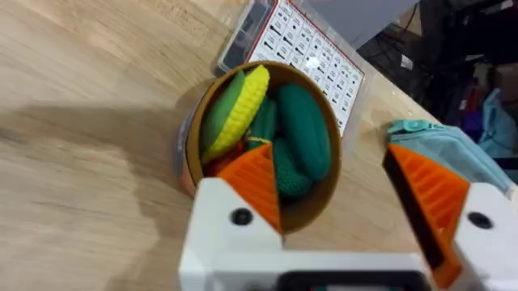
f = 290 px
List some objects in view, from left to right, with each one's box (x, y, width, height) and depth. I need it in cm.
1. brown round container: [185, 61, 157, 173]; 24.6 cm
2. yellow toy corn: [202, 65, 68, 99]; 21.2 cm
3. green toy cucumber: [246, 97, 31, 53]; 24.1 cm
4. green toy cucumber: [274, 138, 38, 60]; 24.4 cm
5. green toy cucumber: [277, 84, 54, 96]; 24.2 cm
6. light blue cloth: [388, 120, 125, 73]; 39.5 cm

